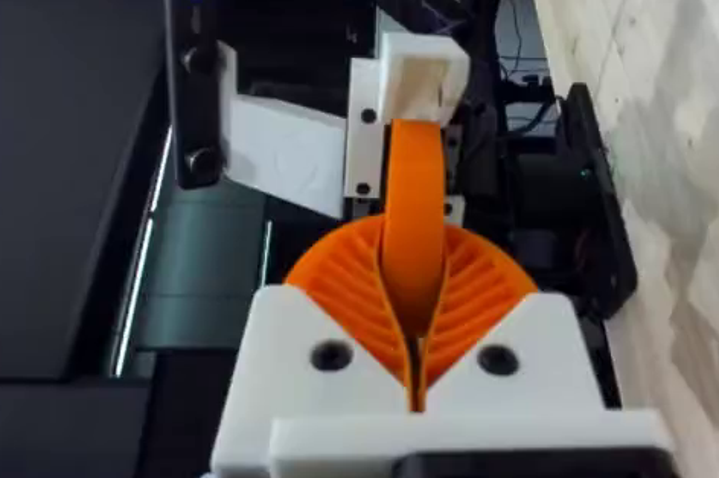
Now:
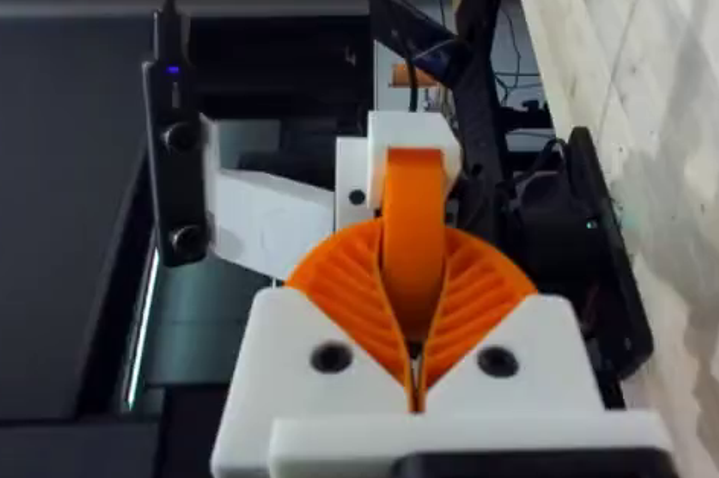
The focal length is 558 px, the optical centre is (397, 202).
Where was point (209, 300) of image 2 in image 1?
[202, 269]
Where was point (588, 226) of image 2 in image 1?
[582, 173]
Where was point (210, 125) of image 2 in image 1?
[229, 51]
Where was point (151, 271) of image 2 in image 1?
[145, 233]
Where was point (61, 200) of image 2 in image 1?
[57, 162]
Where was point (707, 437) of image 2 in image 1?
[682, 362]
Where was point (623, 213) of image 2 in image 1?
[616, 161]
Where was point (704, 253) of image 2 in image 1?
[690, 189]
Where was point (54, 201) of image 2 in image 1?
[49, 163]
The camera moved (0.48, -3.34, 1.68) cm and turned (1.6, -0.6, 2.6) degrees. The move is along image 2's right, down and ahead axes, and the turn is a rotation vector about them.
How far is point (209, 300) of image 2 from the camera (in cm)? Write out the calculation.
Match in image 1: (202, 269)
Lens distortion: small
With the camera's turn undone = (202, 269) rotated by (-1.6, 0.6, -2.6) degrees = (211, 293)
Disparity in y = 293 − 300 = -7 px, too small to triangulate
Depth by eye ≈ 278.2 cm
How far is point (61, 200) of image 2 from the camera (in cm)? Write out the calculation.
Match in image 1: (57, 162)
Lens distortion: small
With the camera's turn undone = (57, 162) rotated by (-1.6, 0.6, -2.6) degrees = (64, 193)
Disparity in y = 193 − 200 = -7 px, too small to triangulate
Depth by eye ≈ 280.0 cm
